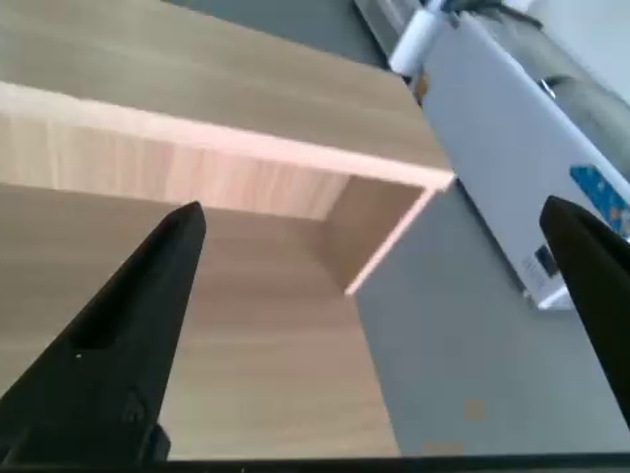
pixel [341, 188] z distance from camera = 0.679 m.
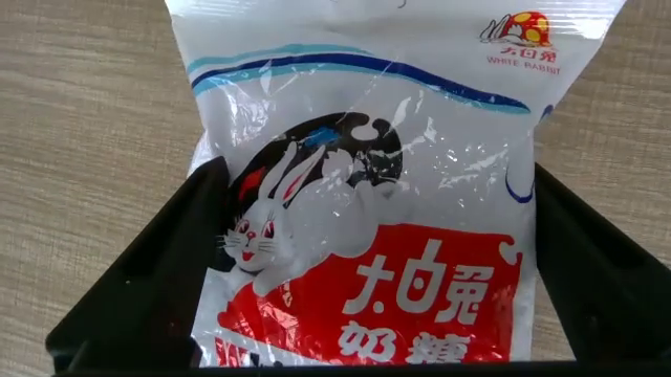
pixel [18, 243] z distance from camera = 0.160 m.
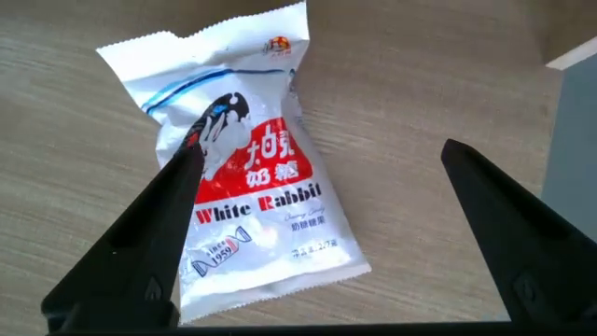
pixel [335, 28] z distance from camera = 0.254 m.
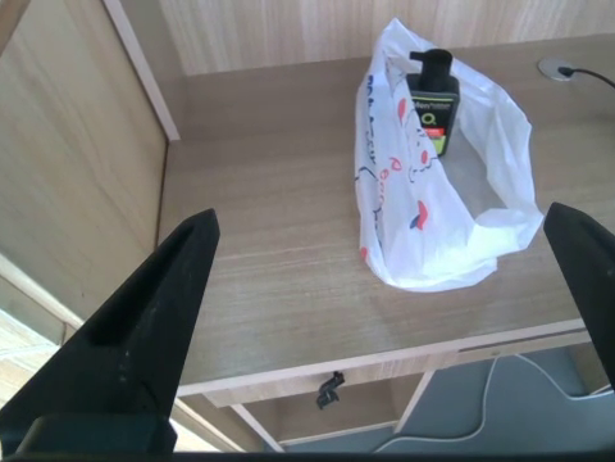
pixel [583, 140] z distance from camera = 0.520 m.
